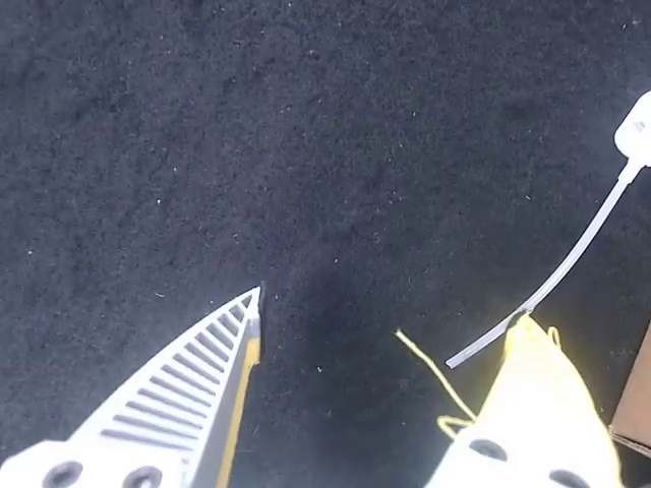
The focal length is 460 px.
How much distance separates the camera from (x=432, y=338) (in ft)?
0.532

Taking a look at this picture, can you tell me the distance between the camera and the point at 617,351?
164 millimetres

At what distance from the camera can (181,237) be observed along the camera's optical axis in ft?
0.534

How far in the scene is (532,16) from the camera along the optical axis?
18.1 centimetres

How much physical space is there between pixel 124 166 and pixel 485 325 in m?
0.140

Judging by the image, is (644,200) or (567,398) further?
(644,200)

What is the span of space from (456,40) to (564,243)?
3.40 inches

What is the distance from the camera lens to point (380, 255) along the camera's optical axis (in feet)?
0.542

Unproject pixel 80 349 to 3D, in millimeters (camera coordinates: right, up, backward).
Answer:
(-78, -38, -156)

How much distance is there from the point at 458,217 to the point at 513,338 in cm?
6.0

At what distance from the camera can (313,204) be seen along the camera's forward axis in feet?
0.547

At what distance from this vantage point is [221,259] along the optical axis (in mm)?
163

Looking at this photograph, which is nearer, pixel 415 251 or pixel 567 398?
pixel 567 398

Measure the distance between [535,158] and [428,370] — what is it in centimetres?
8.7

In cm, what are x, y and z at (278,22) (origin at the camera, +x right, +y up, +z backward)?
(-1.3, 8.1, -17.6)

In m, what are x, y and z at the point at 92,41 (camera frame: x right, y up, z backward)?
(-0.082, 0.073, -0.172)

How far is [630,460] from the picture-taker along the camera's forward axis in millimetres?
157

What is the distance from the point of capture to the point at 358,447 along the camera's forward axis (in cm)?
15.6

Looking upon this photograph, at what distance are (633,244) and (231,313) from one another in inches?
5.81

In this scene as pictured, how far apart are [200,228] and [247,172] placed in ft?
0.086

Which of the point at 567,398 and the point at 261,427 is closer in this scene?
the point at 567,398
